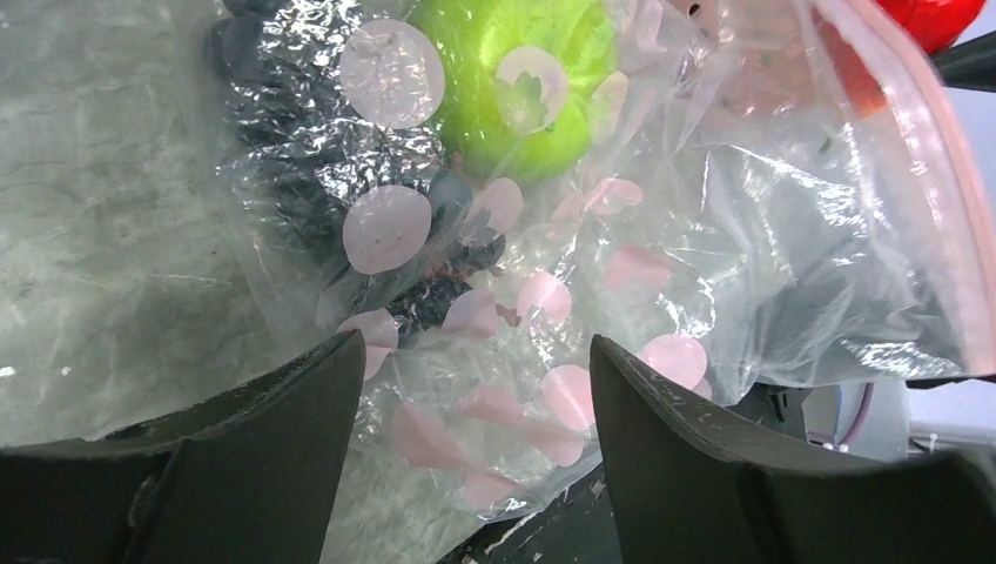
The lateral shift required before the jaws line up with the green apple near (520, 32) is 13 mm right.
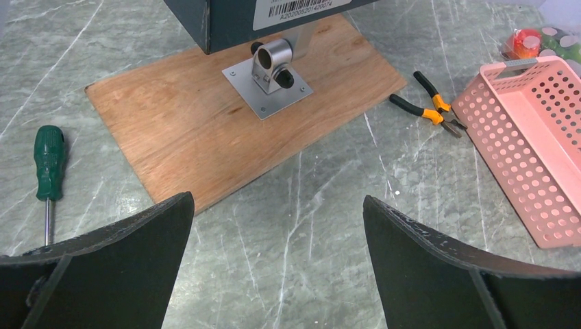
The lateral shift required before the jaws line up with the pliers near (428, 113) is 234 mm right.
